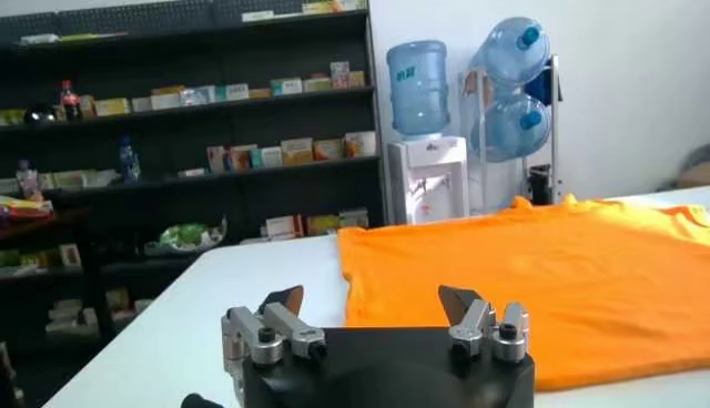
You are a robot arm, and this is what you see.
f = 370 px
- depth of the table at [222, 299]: 0.47 m.
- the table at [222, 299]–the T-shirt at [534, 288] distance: 0.38 m.
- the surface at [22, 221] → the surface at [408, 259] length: 1.56 m.
